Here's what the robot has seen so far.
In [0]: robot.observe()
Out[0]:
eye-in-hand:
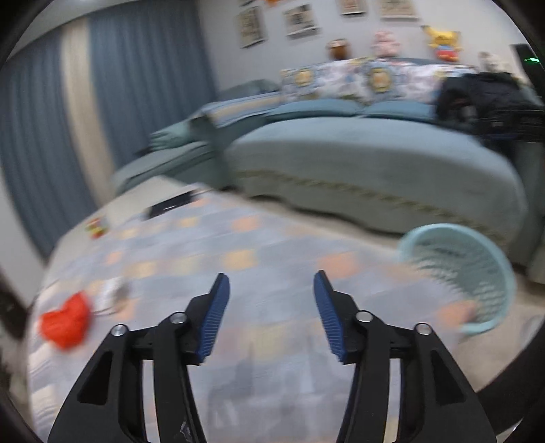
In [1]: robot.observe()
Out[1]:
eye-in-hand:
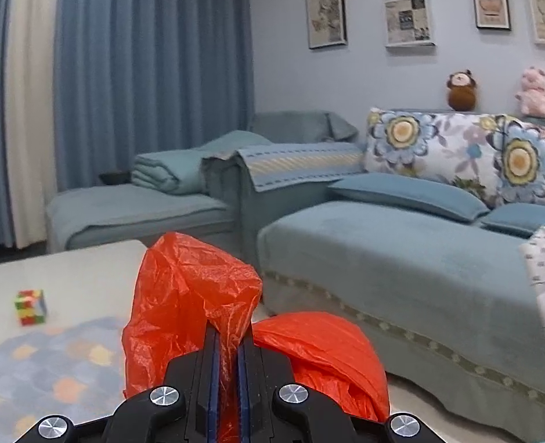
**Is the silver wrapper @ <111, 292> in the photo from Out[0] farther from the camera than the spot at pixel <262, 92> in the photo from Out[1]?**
No.

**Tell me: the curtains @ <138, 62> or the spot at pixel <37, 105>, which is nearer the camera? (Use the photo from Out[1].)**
The spot at pixel <37, 105>.

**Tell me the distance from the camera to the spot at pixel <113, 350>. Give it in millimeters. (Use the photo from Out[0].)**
Around 48 mm.

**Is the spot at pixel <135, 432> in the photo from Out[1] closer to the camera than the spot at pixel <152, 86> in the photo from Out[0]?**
Yes.

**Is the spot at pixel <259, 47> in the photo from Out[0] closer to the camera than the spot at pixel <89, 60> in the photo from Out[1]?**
Yes.

